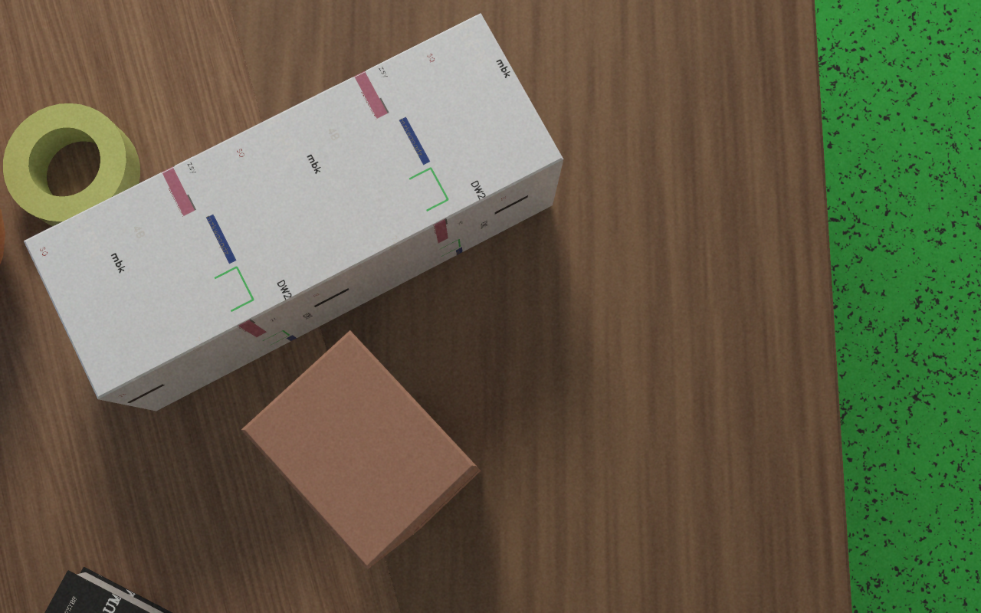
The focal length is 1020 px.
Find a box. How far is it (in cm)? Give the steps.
Position in the image: (298, 219)
Edges: (68, 336), (532, 105)
Size in the image = √((532 − 68)² + (336 − 105)²) = 518 px
Physical size ≈ 20.0 cm
Distance from the camera = focal length × physical size ÷ size in the image = 1020 × 20.0 ÷ 518 = 39.4 cm
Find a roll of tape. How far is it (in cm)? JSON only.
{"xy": [51, 138], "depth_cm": 46.1}
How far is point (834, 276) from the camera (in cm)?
123.8
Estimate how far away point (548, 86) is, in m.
0.480
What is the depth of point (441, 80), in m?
0.406
